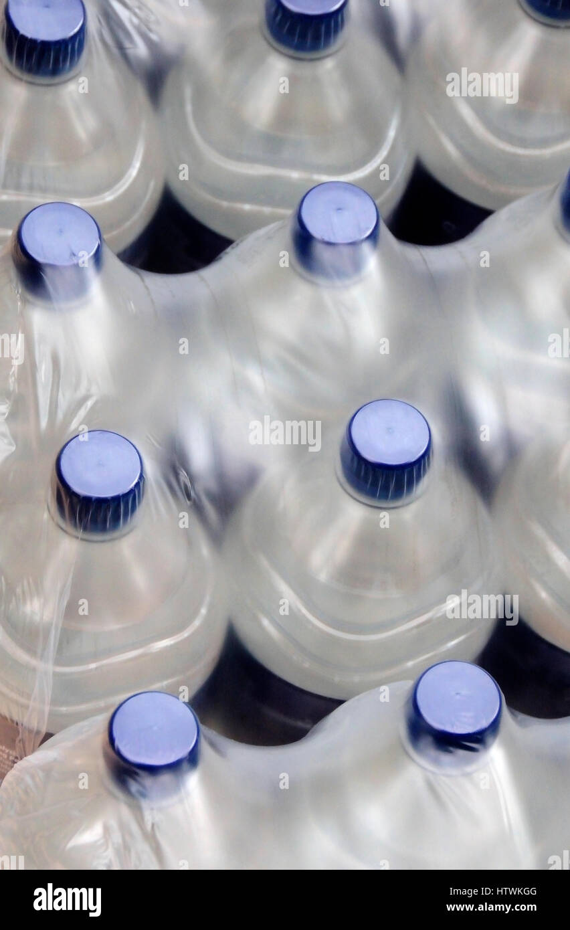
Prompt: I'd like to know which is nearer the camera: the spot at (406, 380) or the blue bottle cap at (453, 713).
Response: the blue bottle cap at (453, 713)

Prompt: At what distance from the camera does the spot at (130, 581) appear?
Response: 69.6 centimeters

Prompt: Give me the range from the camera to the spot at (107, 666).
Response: 71.0 centimeters

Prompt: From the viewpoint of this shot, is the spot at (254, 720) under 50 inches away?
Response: yep

